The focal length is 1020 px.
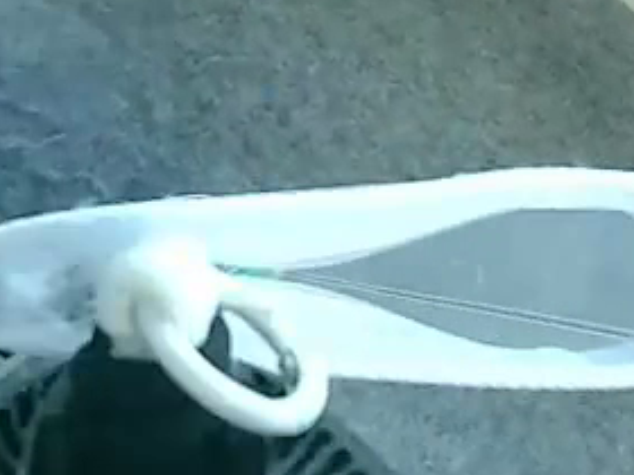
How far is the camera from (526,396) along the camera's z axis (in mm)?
384

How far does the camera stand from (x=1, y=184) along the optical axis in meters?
0.33

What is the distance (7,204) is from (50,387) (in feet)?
0.74

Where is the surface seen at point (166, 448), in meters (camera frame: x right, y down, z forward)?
(-0.016, 0.022, 0.108)

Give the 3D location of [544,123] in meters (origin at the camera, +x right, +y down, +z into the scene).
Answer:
(0.098, -0.050, 0.453)

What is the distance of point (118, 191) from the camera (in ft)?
1.14

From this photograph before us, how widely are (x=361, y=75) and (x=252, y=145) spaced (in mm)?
66

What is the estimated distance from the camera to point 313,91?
1.326 feet

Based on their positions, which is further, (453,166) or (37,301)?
(453,166)

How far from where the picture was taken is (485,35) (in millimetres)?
462

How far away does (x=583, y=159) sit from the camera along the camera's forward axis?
45.2cm

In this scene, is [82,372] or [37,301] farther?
[37,301]

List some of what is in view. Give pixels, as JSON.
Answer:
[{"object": "white ring", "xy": [223, 353]}]

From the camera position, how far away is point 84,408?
0.359ft

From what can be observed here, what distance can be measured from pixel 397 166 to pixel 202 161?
8.3 cm

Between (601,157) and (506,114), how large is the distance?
4.8 centimetres

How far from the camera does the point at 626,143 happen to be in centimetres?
46.9

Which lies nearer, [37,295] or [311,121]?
[37,295]
